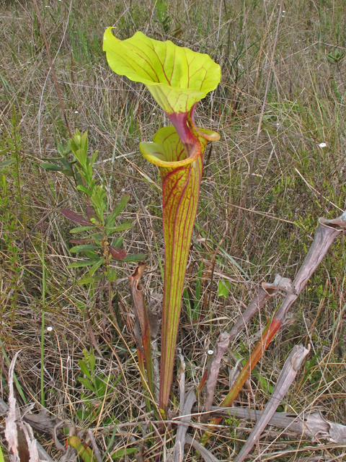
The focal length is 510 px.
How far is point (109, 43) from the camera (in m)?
0.68
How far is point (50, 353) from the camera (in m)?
1.14
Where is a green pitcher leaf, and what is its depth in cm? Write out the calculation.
Position in the image: (174, 230)
Opposite edges: (166, 408), (174, 128)
Size in the image = sqrt((174 - 166)**2 + (408 - 128)**2) = 280 px
Physical size ~ 43.0 cm
Depth = focal length * physical size / size in the image = 510 * 43.0 / 280 = 78.3 cm
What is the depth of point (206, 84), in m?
0.74
